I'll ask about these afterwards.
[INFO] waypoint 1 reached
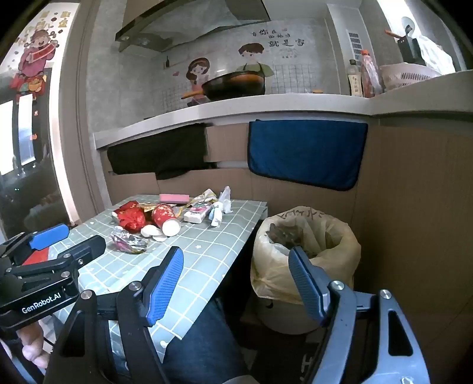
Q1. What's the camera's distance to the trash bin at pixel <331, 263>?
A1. around 27.7 cm

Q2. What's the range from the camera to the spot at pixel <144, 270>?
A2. around 31.7 cm

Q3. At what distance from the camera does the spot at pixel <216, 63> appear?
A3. around 96.5 cm

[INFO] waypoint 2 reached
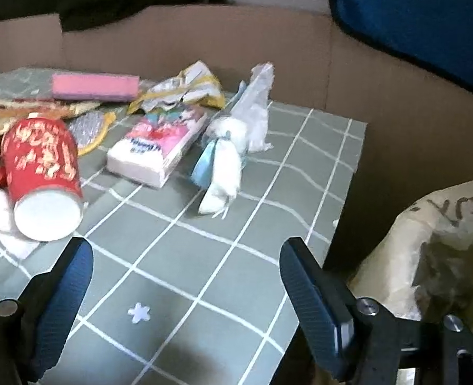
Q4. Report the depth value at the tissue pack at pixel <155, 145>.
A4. around 26.5 cm

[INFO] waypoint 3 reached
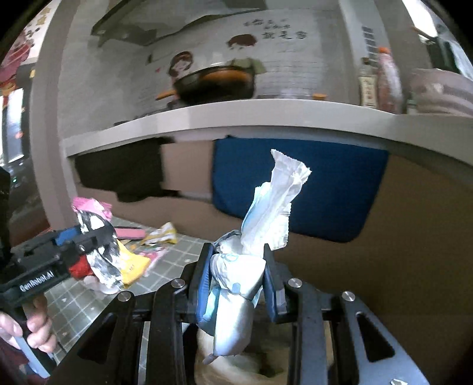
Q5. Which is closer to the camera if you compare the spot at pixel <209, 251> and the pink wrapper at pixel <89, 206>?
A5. the spot at pixel <209, 251>

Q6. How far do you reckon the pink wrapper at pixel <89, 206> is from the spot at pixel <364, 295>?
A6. around 54.8 cm

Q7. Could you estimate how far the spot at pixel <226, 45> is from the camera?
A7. around 72.1 cm

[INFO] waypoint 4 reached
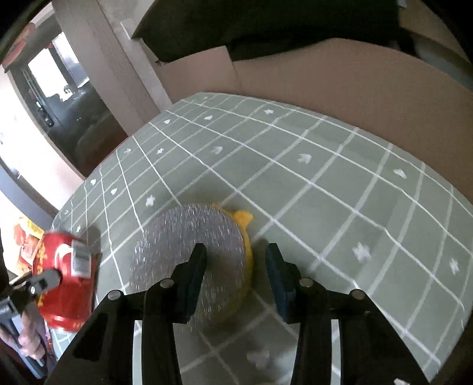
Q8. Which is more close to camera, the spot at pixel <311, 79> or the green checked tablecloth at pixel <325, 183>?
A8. the green checked tablecloth at pixel <325, 183>

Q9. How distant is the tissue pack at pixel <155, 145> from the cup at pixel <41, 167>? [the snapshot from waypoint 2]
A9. around 10.4 cm

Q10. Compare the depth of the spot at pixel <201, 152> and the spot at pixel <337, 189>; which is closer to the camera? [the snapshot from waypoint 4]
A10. the spot at pixel <337, 189>

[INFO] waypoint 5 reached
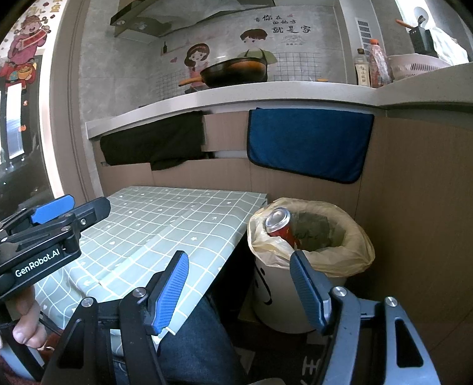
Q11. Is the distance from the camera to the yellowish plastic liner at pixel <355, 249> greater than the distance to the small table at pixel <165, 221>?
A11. no

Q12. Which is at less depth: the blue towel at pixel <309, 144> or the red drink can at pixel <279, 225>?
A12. the red drink can

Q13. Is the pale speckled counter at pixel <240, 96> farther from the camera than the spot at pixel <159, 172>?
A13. no

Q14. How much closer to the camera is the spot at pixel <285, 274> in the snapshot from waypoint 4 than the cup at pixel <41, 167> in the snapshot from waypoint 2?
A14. 10.5 cm

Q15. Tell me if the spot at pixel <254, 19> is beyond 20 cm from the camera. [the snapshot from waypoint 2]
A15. yes

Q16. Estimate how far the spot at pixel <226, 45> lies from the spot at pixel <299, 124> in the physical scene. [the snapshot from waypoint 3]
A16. around 84.9 cm

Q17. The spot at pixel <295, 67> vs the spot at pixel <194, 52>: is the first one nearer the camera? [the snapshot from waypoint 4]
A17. yes

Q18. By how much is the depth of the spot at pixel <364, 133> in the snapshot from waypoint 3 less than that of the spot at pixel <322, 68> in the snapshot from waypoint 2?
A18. 8.3 cm

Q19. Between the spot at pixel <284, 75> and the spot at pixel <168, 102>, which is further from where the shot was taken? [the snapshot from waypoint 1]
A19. the spot at pixel <168, 102>

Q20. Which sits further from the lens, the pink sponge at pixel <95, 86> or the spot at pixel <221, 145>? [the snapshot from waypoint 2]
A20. the pink sponge at pixel <95, 86>

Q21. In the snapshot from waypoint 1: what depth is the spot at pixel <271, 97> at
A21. around 46.0 cm

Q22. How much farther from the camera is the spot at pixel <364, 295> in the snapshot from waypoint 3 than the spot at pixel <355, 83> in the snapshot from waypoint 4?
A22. 18.7 cm

